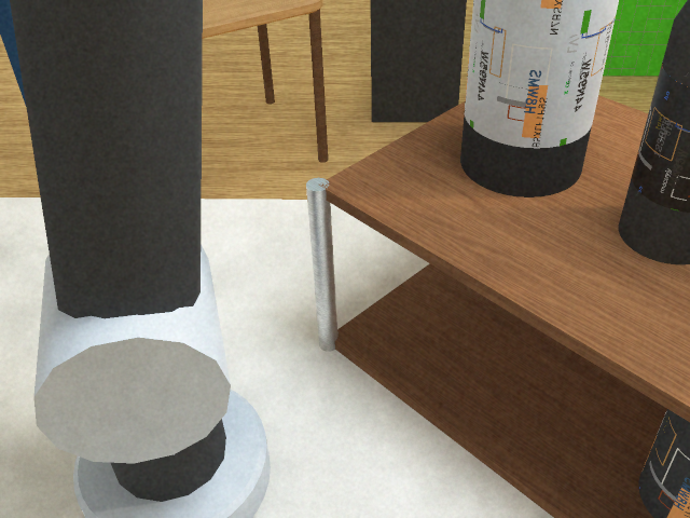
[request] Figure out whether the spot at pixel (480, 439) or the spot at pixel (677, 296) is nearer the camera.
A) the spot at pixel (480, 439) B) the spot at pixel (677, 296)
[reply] B
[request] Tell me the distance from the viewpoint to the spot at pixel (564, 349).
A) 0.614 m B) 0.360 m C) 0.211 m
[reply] A
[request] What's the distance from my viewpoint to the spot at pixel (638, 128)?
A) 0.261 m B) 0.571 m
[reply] B
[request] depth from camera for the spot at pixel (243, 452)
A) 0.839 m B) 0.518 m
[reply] B
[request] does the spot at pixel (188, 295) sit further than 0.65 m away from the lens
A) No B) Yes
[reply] A
